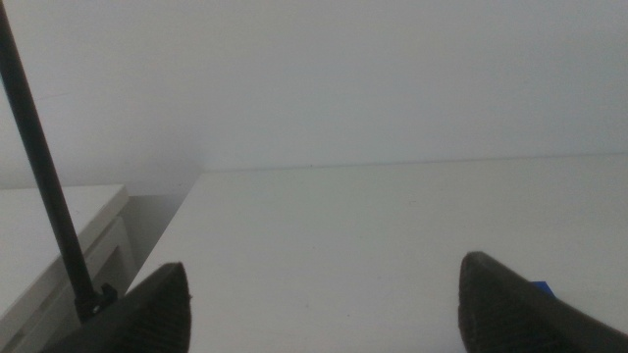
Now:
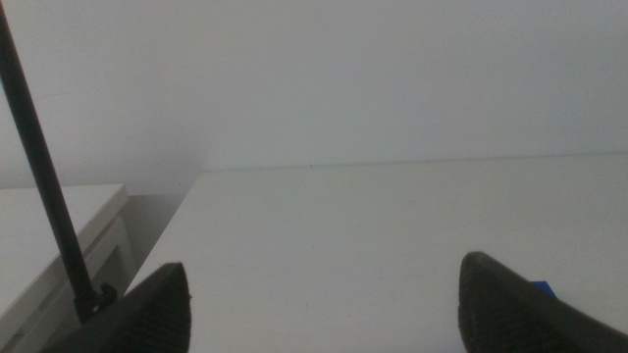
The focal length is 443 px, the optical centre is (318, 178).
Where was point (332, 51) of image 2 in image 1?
[332, 52]
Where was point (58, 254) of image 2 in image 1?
[58, 255]
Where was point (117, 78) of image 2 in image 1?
[118, 79]
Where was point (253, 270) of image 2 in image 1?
[254, 270]
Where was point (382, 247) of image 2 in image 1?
[382, 247]
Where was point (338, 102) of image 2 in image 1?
[338, 103]
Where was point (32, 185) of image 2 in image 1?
[33, 186]
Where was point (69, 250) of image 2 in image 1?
[69, 251]
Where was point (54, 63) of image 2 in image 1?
[55, 63]
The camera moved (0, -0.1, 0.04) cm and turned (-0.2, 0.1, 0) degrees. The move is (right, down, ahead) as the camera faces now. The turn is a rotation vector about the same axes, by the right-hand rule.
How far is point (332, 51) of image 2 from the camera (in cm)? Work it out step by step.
Same point in image 1: (332, 52)
Lens distortion: small
With the camera's turn undone = (332, 52) rotated by (0.2, -0.1, 0) degrees = (331, 50)
Shift in x = 331 − 332 = -1 px, too small to triangulate
Depth ≈ 57.0 cm
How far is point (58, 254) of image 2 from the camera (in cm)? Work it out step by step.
Same point in image 1: (58, 255)
Lens distortion: small
With the camera's turn undone = (58, 255) rotated by (0.2, -0.1, 0) degrees = (57, 253)
Shift in x = 57 − 58 = -1 px, too small to triangulate
Depth ≈ 50.0 cm
